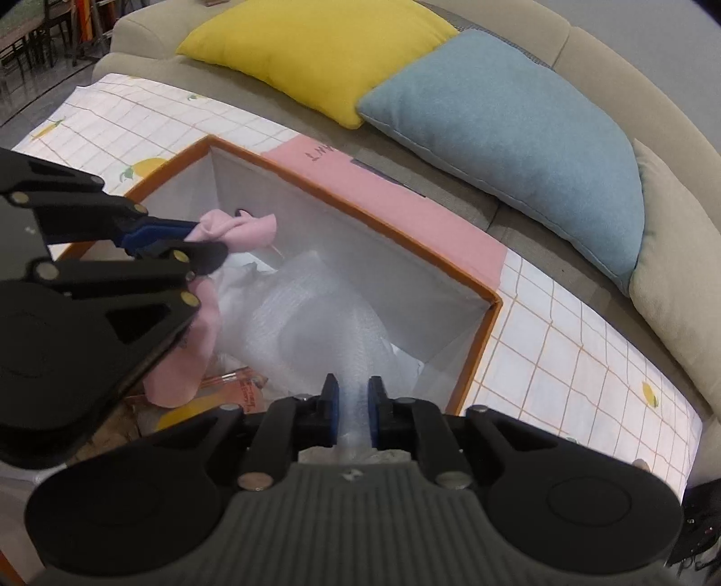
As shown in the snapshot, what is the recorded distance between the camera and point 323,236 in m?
0.21

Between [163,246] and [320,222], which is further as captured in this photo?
[320,222]

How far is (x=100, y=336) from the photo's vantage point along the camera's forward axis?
0.213 ft

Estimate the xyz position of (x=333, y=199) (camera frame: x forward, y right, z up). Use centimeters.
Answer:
(18.3, -1.3, 5.9)

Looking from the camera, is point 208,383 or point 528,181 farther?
point 528,181

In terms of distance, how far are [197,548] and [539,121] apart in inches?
19.13

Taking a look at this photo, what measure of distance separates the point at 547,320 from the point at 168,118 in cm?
53.6

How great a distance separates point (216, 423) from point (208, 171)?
193 millimetres

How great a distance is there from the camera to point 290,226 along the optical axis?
0.732 ft

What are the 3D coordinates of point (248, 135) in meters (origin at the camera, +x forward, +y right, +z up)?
(0.364, -0.133, 0.206)

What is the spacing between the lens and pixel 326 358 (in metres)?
0.14

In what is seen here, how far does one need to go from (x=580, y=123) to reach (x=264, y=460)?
551mm

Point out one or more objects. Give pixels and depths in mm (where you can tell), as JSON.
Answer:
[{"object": "pink cloth", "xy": [205, 325]}, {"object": "box", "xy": [360, 209], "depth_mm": 181}, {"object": "pink panel", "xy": [387, 193], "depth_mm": 357}]

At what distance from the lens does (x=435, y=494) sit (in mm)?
51

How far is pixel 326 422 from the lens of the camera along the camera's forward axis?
8.6 centimetres

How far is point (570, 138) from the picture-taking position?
1.118 ft

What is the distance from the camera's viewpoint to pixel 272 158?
34.8 cm

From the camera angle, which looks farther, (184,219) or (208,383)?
(184,219)
